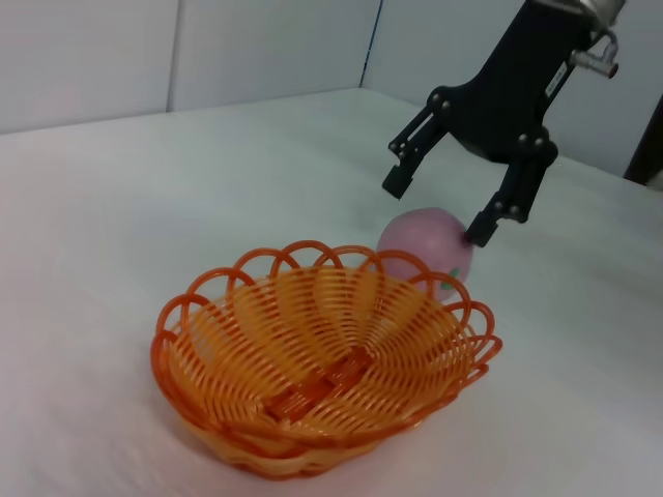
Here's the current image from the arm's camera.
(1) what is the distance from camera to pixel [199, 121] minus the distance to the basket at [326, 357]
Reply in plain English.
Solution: 29.3 centimetres behind.
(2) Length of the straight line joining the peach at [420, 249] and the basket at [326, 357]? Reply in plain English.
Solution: Estimated: 10.1 centimetres.
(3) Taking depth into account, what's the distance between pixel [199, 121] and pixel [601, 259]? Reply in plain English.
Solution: It comes to 37.8 centimetres.
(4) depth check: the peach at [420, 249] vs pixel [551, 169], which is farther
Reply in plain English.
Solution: Pixel [551, 169], it's more distant.
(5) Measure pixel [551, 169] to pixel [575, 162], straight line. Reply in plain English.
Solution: ~7.5 centimetres
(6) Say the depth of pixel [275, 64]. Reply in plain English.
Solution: Estimated at 70.6 centimetres.
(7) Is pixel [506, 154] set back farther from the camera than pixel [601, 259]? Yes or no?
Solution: no
